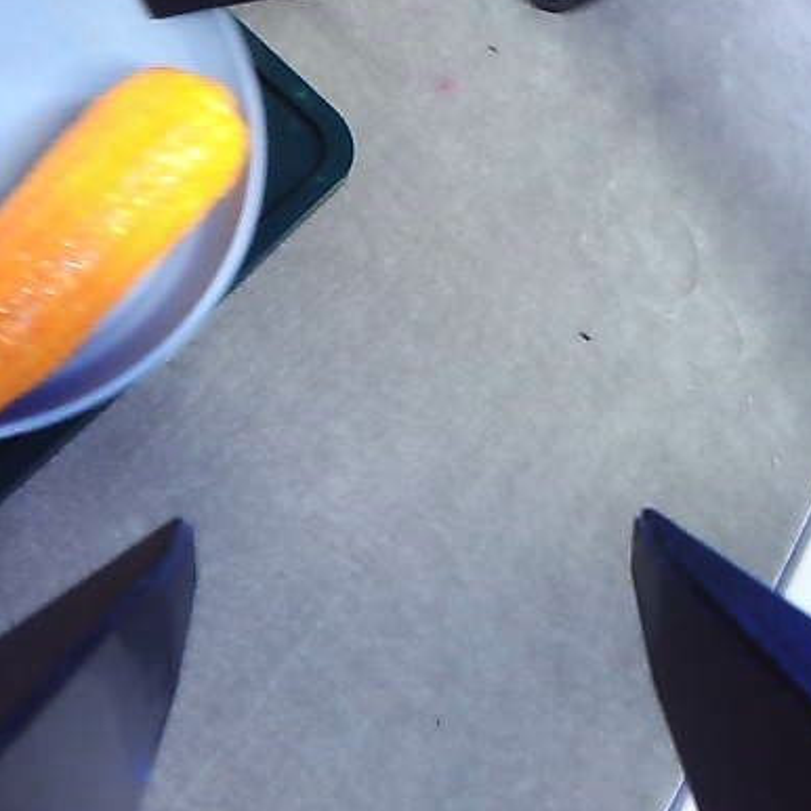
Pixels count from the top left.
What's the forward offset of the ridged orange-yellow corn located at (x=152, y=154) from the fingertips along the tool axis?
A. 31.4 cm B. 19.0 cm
B
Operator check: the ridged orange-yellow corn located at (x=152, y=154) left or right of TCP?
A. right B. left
B
